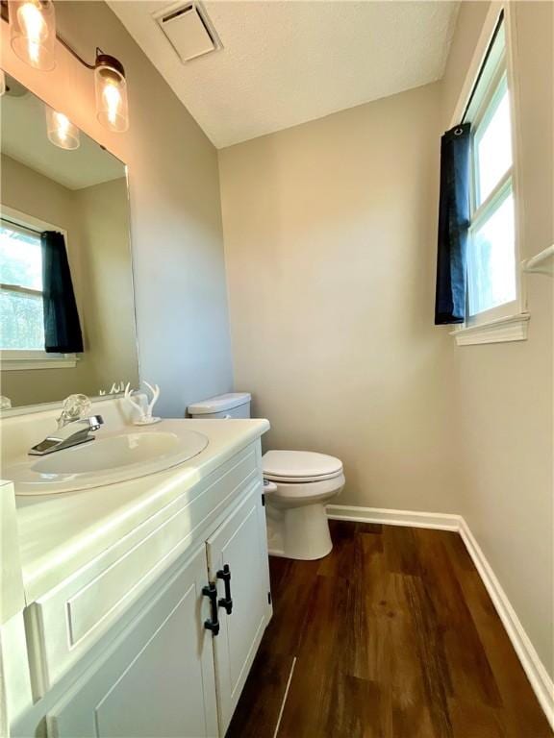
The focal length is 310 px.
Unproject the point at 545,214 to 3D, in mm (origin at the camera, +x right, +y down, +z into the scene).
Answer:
(698, -401, 794)

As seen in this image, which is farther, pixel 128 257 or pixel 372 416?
pixel 372 416

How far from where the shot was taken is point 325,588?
1351 mm

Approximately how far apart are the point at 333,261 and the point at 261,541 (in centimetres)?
154

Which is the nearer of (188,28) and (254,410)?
(188,28)

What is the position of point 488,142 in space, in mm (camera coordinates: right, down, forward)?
(901, -966, 1306)

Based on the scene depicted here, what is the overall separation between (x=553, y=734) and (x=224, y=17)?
266cm

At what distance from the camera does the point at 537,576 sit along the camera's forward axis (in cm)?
91

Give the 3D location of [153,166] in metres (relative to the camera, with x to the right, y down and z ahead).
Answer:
(-0.57, -0.94, 1.42)

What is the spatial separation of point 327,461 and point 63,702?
135cm

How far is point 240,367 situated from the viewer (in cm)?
208

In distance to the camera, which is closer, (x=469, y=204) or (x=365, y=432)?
(x=469, y=204)

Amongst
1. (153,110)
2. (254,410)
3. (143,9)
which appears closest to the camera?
(143,9)

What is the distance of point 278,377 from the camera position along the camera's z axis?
6.59ft

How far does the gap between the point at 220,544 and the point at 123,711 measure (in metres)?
0.33

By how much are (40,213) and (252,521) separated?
115 centimetres

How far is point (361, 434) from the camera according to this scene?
187 centimetres

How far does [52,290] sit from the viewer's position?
946mm

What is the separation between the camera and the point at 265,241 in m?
1.99

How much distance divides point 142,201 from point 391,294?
1.36 m

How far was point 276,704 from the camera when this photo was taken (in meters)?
0.91

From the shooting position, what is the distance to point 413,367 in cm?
177

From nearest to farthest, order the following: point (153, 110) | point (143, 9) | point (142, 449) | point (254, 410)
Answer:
point (142, 449) < point (143, 9) < point (153, 110) < point (254, 410)
